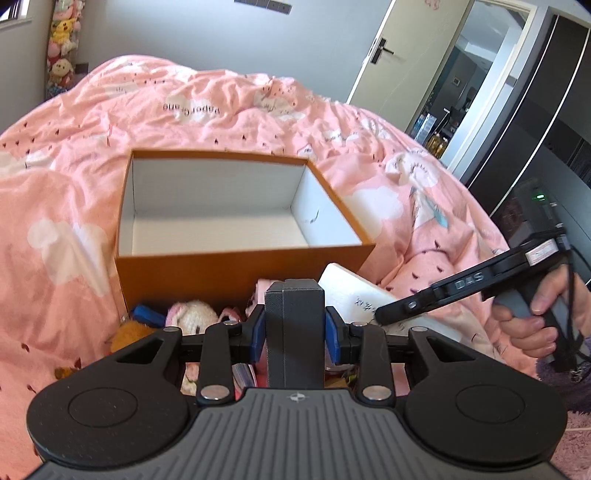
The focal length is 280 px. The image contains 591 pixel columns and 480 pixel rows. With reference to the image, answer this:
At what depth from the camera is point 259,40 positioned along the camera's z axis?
165.7 centimetres

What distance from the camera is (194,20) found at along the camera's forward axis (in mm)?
1407

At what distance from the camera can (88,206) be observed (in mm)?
300

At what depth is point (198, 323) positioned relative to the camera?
9.72 inches

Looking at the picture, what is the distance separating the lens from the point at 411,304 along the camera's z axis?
22.4 cm

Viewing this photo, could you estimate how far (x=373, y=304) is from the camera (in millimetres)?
251

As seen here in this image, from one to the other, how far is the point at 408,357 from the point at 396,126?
2830 millimetres

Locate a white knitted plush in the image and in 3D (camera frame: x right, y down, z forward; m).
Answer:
[192,314], at (-0.101, 0.066, 0.250)

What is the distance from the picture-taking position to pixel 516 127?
4.610 feet

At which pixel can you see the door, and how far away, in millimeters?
[406,59], 1878 millimeters

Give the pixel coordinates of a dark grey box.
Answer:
(294, 332)

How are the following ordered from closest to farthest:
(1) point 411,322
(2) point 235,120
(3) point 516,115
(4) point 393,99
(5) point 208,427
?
(5) point 208,427 → (1) point 411,322 → (2) point 235,120 → (3) point 516,115 → (4) point 393,99

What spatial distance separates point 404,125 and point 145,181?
2732 millimetres

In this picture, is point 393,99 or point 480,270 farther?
point 393,99

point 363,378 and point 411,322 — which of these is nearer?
point 363,378

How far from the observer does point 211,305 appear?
11.53 inches

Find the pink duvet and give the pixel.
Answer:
[55, 229]

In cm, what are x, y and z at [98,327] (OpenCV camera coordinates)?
(-21.8, 8.9, 23.5)

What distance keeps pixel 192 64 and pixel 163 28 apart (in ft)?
1.377

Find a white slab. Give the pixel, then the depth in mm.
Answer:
(355, 295), 253 mm

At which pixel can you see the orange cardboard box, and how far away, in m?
[236, 270], 0.266 m

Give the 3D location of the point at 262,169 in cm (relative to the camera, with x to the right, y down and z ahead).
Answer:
(-5.7, -12.7, 44.1)

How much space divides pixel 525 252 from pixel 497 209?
1.992 meters
